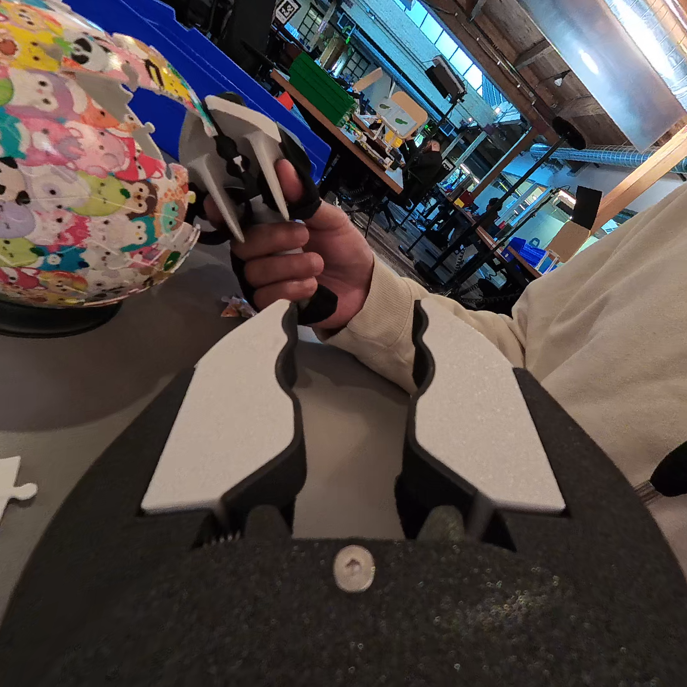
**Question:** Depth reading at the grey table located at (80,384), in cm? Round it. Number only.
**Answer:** 18

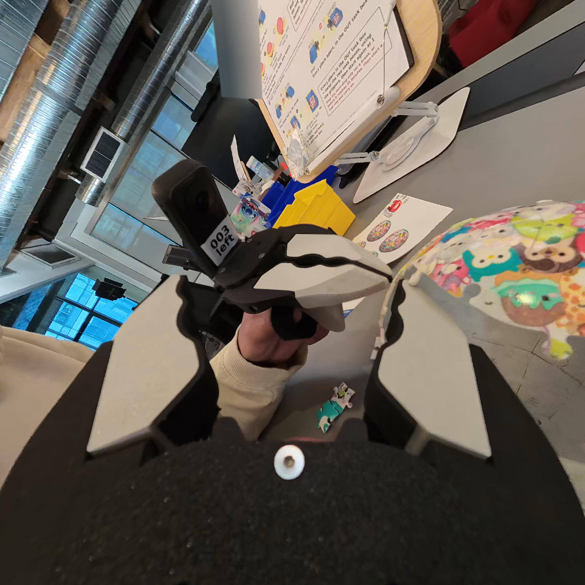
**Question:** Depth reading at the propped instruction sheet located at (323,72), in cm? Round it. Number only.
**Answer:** 39

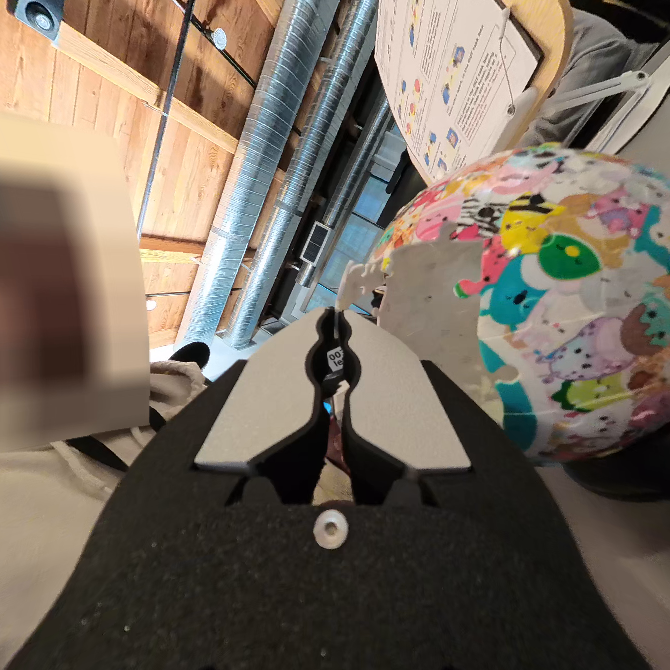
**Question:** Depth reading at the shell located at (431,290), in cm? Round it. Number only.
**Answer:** 9

